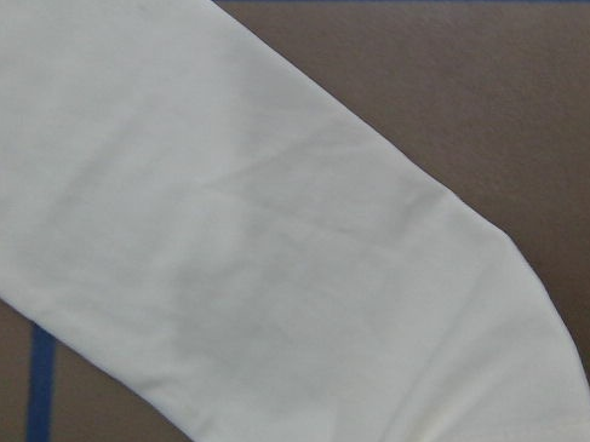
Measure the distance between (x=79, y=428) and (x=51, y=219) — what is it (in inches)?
3.20

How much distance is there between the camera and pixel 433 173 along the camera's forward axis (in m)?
0.201

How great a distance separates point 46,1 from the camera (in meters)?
0.231

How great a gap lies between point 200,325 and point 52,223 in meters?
0.071

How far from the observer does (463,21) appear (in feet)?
0.661

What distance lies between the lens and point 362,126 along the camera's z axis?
8.03 inches

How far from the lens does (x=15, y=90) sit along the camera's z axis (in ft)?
0.758

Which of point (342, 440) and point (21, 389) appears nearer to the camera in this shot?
point (342, 440)

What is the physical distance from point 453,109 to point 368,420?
11.6 cm

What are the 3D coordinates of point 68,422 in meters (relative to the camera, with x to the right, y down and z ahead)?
(-0.087, 0.078, 0.221)

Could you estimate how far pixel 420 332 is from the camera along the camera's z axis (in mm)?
195

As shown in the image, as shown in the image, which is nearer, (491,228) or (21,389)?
(491,228)

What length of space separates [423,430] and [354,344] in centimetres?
3.8

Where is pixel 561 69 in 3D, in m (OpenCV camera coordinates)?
(0.095, -0.054, 0.195)

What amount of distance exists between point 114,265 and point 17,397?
6.8 cm

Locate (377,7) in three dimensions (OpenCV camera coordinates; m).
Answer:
(0.031, -0.079, 0.207)

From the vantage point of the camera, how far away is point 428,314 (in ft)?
0.640

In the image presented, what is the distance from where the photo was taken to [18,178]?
0.748 ft

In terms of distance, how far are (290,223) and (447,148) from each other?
6.4cm

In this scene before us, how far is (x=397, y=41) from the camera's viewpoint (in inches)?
8.11
